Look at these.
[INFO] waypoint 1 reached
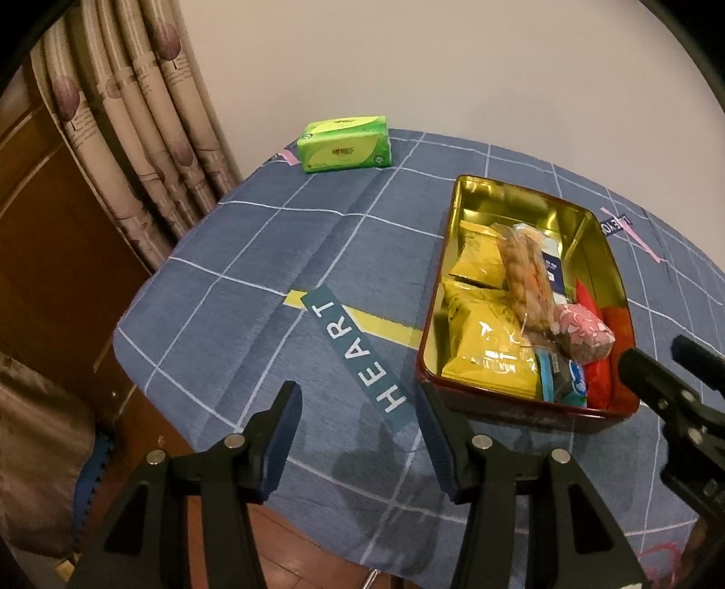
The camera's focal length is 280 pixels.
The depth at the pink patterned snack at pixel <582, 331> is 5.4 inches.
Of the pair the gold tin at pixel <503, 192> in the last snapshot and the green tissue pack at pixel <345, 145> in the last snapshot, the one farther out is the green tissue pack.
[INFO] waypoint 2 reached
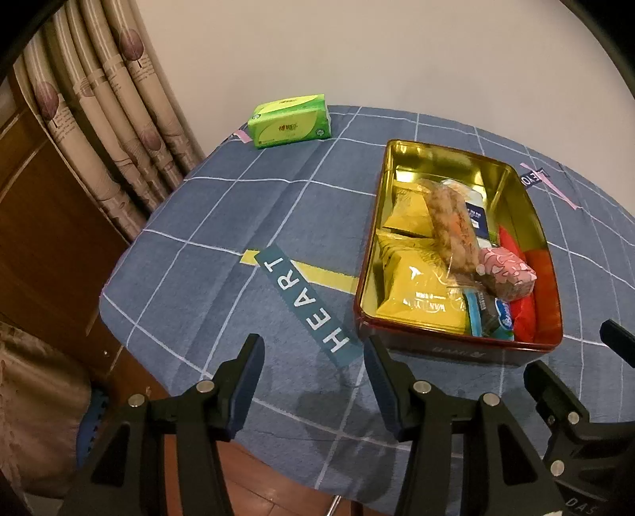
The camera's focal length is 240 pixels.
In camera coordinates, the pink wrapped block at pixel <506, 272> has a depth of 5.2 inches.
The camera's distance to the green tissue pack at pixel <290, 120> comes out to 13.4 inches.
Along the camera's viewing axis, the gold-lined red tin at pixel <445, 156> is 9.9 inches out.
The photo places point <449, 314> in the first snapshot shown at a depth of 7.2 inches.
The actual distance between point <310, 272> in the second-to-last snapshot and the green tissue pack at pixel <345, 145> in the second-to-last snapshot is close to 8.5 inches.
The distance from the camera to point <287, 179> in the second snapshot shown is 12.5 inches.
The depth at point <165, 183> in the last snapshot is 27.7 inches.
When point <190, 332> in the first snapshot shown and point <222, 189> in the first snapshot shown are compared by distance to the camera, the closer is point <190, 332> in the first snapshot shown.
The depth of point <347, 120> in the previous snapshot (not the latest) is 14.2 inches.
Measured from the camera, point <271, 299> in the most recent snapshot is 8.7 inches away.
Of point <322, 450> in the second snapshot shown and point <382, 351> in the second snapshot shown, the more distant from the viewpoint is point <322, 450> in the second snapshot shown.
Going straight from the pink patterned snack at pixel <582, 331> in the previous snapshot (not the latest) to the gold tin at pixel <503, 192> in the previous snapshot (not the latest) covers 7.6 inches.
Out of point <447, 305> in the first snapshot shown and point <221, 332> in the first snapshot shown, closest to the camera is point <447, 305> in the first snapshot shown.
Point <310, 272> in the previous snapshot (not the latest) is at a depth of 10.6 inches.
